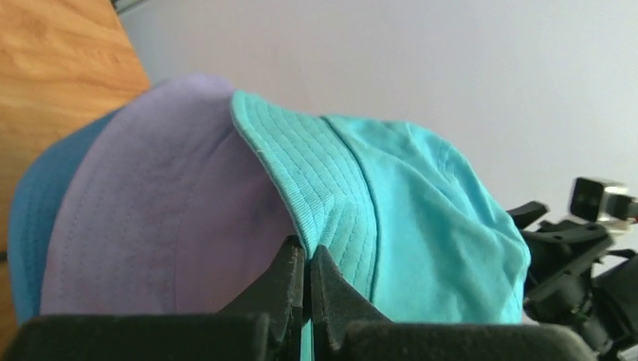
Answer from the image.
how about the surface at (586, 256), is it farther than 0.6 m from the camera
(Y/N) N.
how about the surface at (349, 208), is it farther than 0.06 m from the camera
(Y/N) Y.
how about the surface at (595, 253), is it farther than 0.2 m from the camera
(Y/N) Y.
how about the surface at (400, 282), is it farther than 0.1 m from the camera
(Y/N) Y.
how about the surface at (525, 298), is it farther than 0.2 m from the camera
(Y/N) Y.
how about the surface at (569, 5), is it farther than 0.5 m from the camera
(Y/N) Y.
